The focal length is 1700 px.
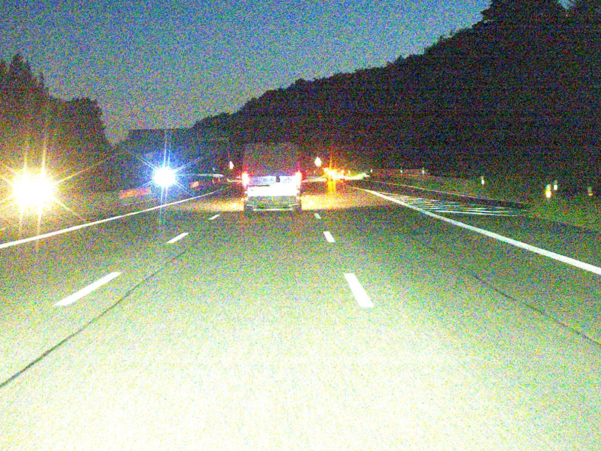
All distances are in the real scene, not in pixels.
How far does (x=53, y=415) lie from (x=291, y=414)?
1547 millimetres

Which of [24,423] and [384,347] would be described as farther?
[384,347]

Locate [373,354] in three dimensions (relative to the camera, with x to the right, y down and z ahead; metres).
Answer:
(0.63, 1.11, 14.84)

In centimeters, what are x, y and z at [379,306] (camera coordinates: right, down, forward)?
(93, 95, 2000)

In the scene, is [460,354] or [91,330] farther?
[91,330]

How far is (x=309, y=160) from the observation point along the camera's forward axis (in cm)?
5665

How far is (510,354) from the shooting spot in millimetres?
14915

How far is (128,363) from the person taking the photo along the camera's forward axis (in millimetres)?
13992

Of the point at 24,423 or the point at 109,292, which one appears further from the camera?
the point at 109,292

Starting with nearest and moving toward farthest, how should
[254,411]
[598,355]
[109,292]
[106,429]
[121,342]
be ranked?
[106,429] < [254,411] < [598,355] < [121,342] < [109,292]

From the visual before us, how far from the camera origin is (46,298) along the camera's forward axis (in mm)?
21141

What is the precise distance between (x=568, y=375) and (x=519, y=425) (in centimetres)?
283

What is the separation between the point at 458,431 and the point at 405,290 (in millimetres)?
12160

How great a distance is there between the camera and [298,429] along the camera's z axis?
34.1ft

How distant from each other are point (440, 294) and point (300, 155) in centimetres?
3493

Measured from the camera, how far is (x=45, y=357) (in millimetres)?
14412

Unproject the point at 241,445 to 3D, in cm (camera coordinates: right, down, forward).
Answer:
(-34, 127, 987)

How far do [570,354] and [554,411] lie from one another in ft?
11.8

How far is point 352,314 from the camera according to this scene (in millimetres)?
18832

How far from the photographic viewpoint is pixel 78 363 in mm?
13998

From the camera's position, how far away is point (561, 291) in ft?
73.7

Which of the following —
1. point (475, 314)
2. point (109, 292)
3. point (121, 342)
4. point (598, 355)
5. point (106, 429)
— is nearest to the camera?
point (106, 429)

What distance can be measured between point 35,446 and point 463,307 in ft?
35.4
